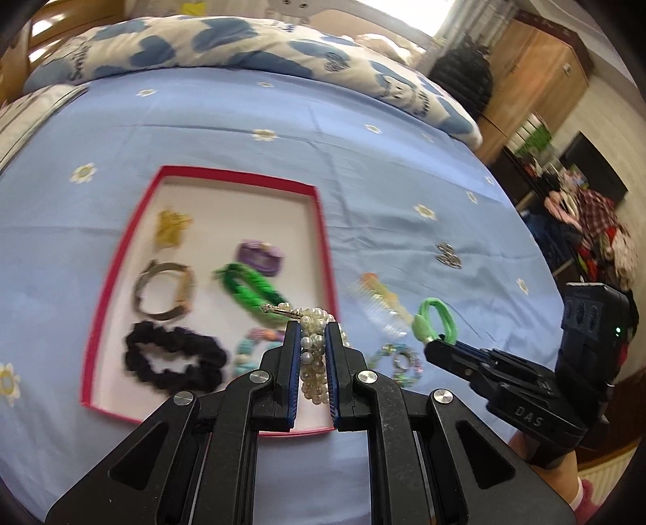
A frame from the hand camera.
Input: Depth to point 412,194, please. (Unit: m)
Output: Estimated at 0.457 m.
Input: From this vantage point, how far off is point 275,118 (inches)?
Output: The camera is 17.7 in from point 275,118.
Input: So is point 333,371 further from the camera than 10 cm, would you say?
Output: no
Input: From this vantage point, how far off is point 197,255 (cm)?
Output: 24.0 cm.
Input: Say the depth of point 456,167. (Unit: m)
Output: Approximately 0.696 m.
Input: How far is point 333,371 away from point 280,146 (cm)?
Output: I'd say 40.0 cm.
